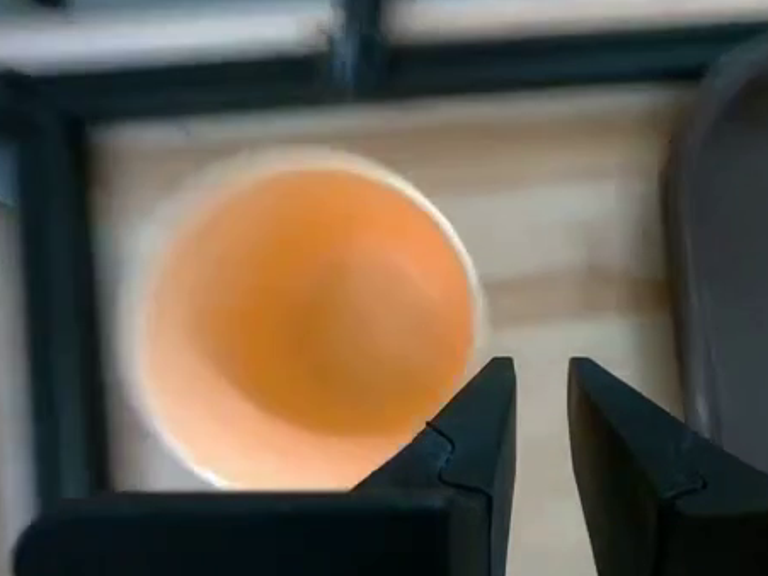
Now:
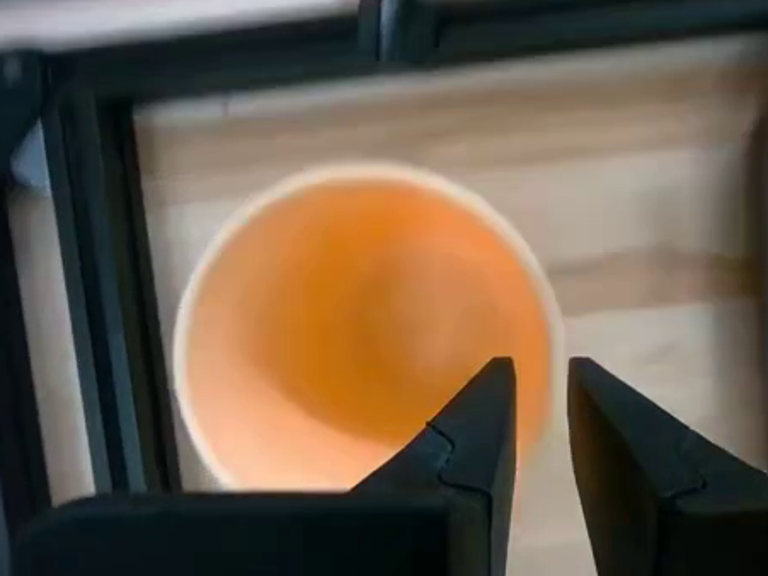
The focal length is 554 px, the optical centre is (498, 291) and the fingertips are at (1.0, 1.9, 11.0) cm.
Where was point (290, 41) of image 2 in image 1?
[253, 75]
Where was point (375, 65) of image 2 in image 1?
[334, 94]
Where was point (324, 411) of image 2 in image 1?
[277, 407]
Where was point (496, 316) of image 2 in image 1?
[438, 320]
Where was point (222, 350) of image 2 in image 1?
[177, 343]
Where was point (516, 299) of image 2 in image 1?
[458, 303]
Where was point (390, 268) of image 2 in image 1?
[338, 270]
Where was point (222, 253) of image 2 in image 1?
[178, 244]
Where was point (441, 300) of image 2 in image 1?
[383, 309]
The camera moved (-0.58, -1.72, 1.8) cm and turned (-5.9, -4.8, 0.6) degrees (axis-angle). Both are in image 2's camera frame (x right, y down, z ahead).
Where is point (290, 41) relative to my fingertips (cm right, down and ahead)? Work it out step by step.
Same point in image 1: (253, 75)
Lens distortion: small
Corrected for the turn = (253, 75) rotated by (5.9, 4.8, -0.6) degrees = (294, 17)
Disparity in y = 17 - 41 = -24 px
Pixels from centre = 17 - 291 = -274 px
Depth = (focal length · move down - pixels from centre · move ahead) / disparity = (554 · (-1.72) - (-274) · 1.8) / (-24) = (-952.88 - (-493.2)) / (-24) = -459.68 / (-24) = 19.2 cm
Right of the camera ≈ -7.3 cm
Down from the camera ≈ -8.8 cm
From the fingertips = (right, down, depth) - fingertips = (-7.3, -8.8, 19.2) - (1.0, 1.9, 11.0) = (-8.3, -10.7, 8.2) cm
Between the fingers? no
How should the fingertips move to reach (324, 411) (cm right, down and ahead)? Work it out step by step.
Same point in image 1: (277, 407)
Lens distortion: small
Corrected for the turn = (277, 407) rotated by (5.9, 4.8, -0.6) degrees = (333, 348)
Disparity in y = 348 - 411 = -63 px
Pixels from centre = 348 - 291 = 57 px
Depth = (focal length · move down - pixels from centre · move ahead) / disparity = (554 · (-1.72) - 57 · 1.8) / (-63) = (-952.88 - 102.6) / (-63) = -1055.48 / (-63) = 16.8 cm
Right of the camera = (x - centre x) · depth / focal length = (324 - 498) · 16.8 / 554 = -5.3 cm
Down from the camera = (y - centre y) · depth / focal length = (411 - 291) · 16.8 / 554 = 3.6 cm
From the fingertips = (right, down, depth) - fingertips = (-5.3, 3.6, 16.8) - (1.0, 1.9, 11.0) = (-6.3, 1.7, 5.8) cm
Between the fingers? no
